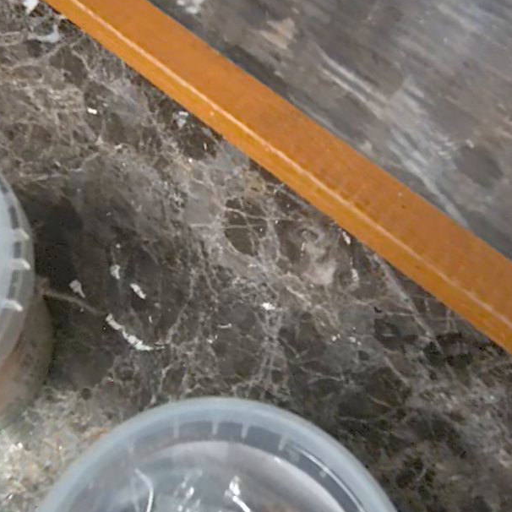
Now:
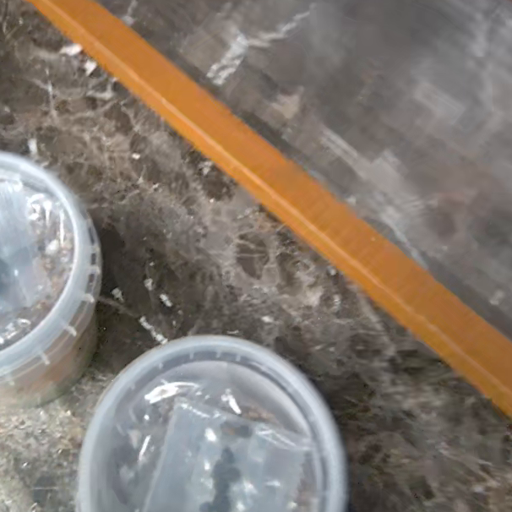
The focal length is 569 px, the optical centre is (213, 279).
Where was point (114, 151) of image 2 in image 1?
[65, 106]
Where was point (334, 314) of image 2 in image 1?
[352, 294]
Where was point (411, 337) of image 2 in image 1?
[453, 317]
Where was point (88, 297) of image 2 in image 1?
[11, 304]
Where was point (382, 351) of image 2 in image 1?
[416, 337]
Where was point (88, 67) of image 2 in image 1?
[28, 4]
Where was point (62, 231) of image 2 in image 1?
out of view
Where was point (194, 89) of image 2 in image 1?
[162, 21]
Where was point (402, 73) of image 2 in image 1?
out of view
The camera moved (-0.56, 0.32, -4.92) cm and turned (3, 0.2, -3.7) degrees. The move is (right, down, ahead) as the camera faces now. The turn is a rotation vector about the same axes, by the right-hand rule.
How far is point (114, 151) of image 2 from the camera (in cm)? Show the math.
Match in image 1: (65, 106)
Lens distortion: small, but non-square pixels can throw off triangulation
Estimated depth ≈ 25.4 cm
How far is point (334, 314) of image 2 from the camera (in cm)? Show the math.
Match in image 1: (352, 294)
Lens distortion: small
With the camera's turn undone = (352, 294) rotated by (-3, -0.2, 3.7) degrees = (348, 333)
Disparity in y = 333 - 314 = 19 px
Pixels from centre = 333 - 279 = 54 px
Depth = (focal length * move down - pixels from centre * move ahead) / disparity = (569 * 0.32 - 54 * (-4.92)) / 19 = (182.08 - (-265.68)) / 19 = 447.76 / 19 = 23.6 cm
